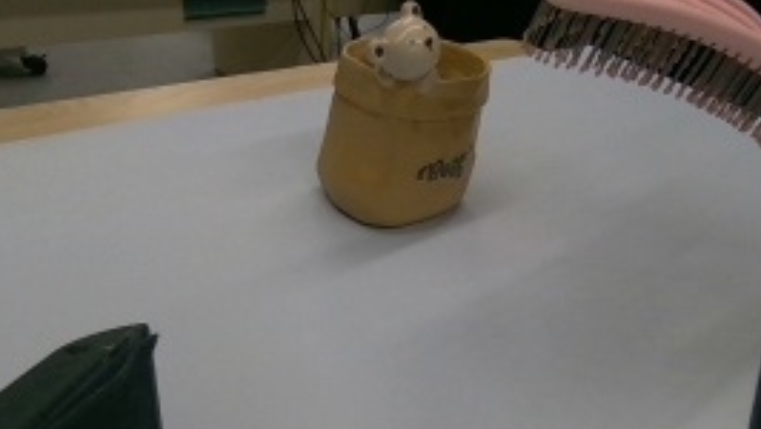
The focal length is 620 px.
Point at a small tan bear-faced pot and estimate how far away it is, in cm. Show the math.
Location: (396, 158)
Edges: (329, 117), (472, 146)
Size in pixels = √((472 − 329)² + (146 − 117)²) = 146 px
Actual size ≈ 7.4 cm
Depth = focal length × actual size ÷ size in pixels = 620 × 7.4 ÷ 146 = 31.4 cm
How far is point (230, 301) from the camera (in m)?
0.267
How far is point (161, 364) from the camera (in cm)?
23.4
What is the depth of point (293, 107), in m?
0.437
